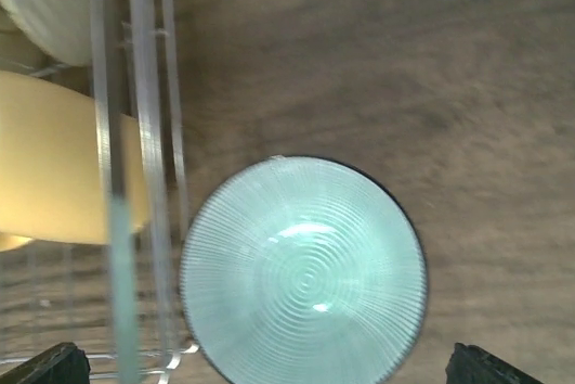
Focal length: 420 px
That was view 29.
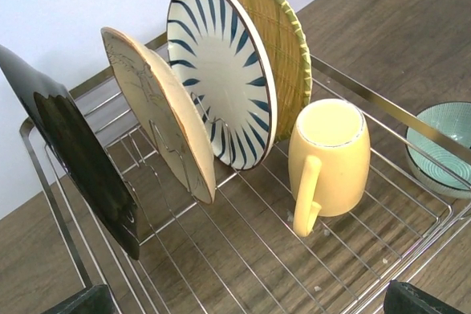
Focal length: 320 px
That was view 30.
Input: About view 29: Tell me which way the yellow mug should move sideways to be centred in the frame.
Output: Right
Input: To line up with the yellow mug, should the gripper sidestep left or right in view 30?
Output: Right
